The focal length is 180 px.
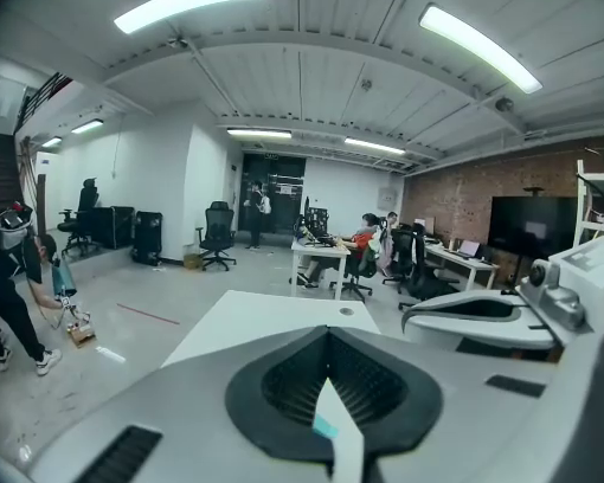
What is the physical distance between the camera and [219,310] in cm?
61.0

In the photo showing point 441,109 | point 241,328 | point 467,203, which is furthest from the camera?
point 467,203

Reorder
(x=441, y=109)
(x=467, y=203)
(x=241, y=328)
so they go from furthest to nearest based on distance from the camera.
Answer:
(x=467, y=203) > (x=441, y=109) > (x=241, y=328)

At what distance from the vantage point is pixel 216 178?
366.1cm

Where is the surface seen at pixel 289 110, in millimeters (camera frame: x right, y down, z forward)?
(-274, -2333, 2792)

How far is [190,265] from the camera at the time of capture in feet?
9.351

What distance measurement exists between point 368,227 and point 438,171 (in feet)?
9.183

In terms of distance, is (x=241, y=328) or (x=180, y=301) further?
(x=180, y=301)

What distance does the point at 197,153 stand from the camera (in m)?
2.825

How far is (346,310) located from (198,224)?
3.396 meters

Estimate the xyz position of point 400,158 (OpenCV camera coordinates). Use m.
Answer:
(2.388, -2.078, 3.747)

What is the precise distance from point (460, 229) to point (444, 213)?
55.9cm

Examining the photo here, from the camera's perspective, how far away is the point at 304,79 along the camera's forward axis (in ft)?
6.324

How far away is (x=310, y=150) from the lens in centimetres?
442.0

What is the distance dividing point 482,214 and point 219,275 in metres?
4.427

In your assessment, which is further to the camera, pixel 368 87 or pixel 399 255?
pixel 399 255

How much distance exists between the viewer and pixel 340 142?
3821 millimetres

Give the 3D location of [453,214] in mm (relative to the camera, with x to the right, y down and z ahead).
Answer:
(2919, -525, 2753)

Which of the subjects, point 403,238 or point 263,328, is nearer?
point 263,328

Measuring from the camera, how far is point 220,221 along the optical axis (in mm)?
3217

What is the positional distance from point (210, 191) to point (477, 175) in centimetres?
512.2

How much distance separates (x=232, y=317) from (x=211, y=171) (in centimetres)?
369.0

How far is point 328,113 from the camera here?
270.2 cm
